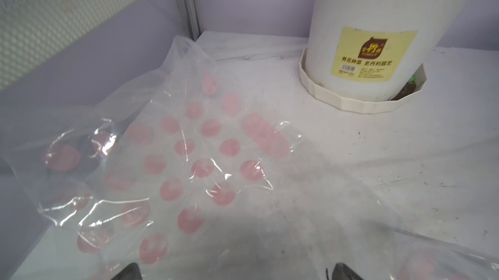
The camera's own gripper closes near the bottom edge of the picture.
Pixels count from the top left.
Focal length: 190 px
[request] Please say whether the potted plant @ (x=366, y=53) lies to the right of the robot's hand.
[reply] Yes
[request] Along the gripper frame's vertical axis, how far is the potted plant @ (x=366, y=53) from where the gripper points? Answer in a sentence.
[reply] Relative to where the jaws point in the wrist view, the potted plant @ (x=366, y=53) is 98 millimeters up.
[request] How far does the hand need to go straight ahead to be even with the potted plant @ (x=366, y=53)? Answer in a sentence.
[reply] In the gripper's forward direction, the gap from the tips to the potted plant @ (x=366, y=53) measures 163 millimeters.
